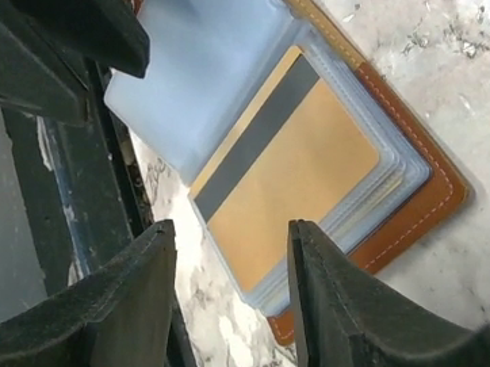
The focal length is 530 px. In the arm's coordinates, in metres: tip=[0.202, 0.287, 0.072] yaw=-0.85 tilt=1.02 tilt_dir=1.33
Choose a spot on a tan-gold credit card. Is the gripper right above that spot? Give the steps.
Tan-gold credit card: pixel (297, 152)
Where the gripper would land: (329, 210)
Offset right in the image ≈ -0.014 m
Offset up in the image ≈ 0.019 m
Image right, in the arm's axes = (cos(yaw), sin(yaw)) = (cos(-0.85), sin(-0.85)) = (0.660, -0.751)
Image up, in the arm's axes = (-sin(yaw), cos(yaw)) = (0.751, 0.660)
Move = offset right × image right + offset up × image up = -0.014 × (0.660, -0.751) + 0.019 × (0.751, 0.660) = (0.005, 0.023) m
Target = tip + move = (0.202, 0.287) + (0.005, 0.023) = (0.207, 0.310) m
Length of the move = √(0.005² + 0.023²) = 0.024 m
Lined up (within 0.02 m)? 0.024 ≥ 0.02, so no
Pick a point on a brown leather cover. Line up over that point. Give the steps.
Brown leather cover: pixel (444, 192)
Where the gripper would land: (329, 210)
Offset right in the image ≈ 0.038 m
Offset up in the image ≈ 0.008 m
Image right, in the arm's axes = (cos(yaw), sin(yaw)) = (cos(-0.85), sin(-0.85)) = (0.660, -0.751)
Image up, in the arm's axes = (-sin(yaw), cos(yaw)) = (0.751, 0.660)
Move = offset right × image right + offset up × image up = 0.038 × (0.660, -0.751) + 0.008 × (0.751, 0.660) = (0.031, -0.023) m
Target = tip + move = (0.202, 0.287) + (0.031, -0.023) = (0.233, 0.264) m
Length of the move = √(0.031² + (-0.023)²) = 0.039 m
Already lined up (within 0.02 m)? 0.039 ≥ 0.02, so no
